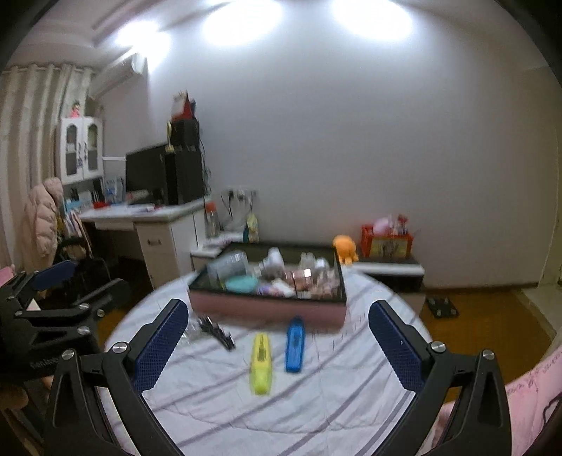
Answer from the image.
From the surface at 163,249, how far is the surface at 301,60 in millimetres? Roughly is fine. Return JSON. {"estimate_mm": 1565}
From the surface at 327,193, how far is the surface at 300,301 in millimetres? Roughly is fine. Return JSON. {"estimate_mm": 1196}
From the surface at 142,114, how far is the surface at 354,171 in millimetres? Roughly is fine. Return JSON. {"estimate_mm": 1895}
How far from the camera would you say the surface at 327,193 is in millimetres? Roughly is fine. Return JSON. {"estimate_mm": 1415}
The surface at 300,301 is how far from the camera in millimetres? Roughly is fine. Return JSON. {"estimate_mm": 337}
